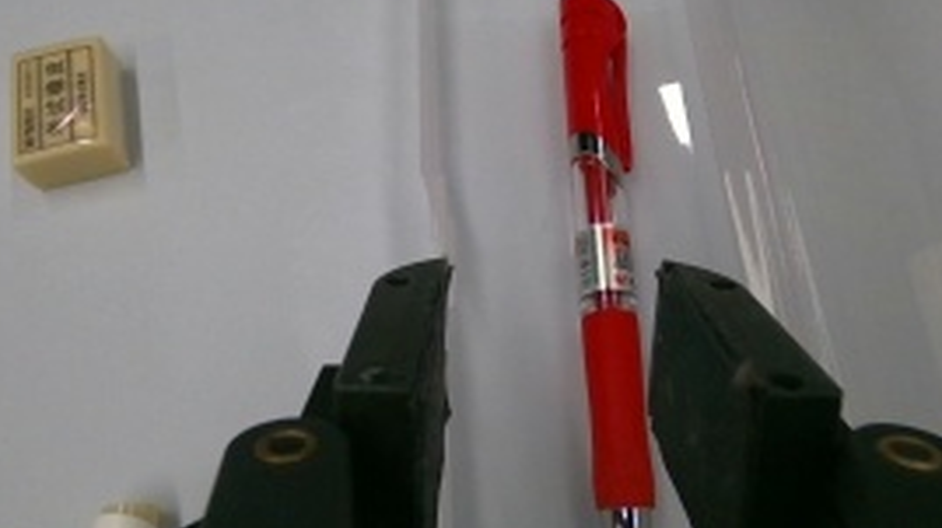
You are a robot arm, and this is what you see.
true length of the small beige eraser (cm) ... 3.5
